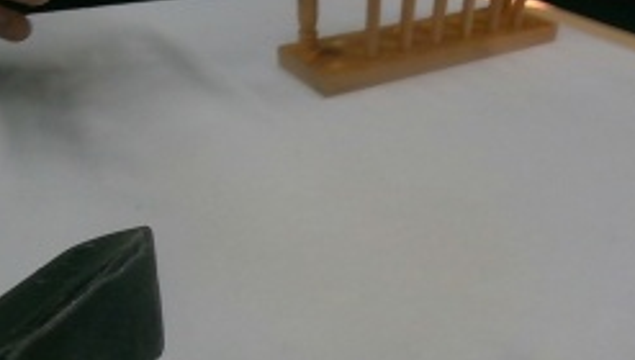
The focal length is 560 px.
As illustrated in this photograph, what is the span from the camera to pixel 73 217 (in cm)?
27.4

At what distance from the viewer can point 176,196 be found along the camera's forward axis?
286 millimetres

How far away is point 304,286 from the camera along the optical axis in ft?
0.750

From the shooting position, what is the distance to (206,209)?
0.277 m

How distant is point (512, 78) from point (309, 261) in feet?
0.832

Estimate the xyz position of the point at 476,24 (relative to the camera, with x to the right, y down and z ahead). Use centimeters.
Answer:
(13.3, -12.9, 46.3)

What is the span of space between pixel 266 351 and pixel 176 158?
0.492 ft

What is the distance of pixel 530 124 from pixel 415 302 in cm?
18.3

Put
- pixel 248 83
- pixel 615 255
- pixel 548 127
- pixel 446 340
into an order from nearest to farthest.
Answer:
pixel 446 340 < pixel 615 255 < pixel 548 127 < pixel 248 83

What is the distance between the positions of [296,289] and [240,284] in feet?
0.078

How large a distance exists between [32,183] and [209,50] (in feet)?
0.653

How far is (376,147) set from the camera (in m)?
0.325

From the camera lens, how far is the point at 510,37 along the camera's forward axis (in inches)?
17.77

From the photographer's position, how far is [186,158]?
318 millimetres

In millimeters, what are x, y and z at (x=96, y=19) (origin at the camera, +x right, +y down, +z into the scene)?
(-191, -140, 520)

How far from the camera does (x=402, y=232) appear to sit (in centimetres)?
25.8

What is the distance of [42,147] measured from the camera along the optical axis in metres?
0.330

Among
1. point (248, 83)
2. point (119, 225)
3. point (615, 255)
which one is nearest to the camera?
point (615, 255)

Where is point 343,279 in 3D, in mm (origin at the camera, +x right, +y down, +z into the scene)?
(11, 42, 232)

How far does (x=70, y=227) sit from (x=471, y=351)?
0.188m

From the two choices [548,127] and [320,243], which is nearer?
[320,243]

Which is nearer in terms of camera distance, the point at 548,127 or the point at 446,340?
the point at 446,340

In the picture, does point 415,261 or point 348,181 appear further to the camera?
point 348,181
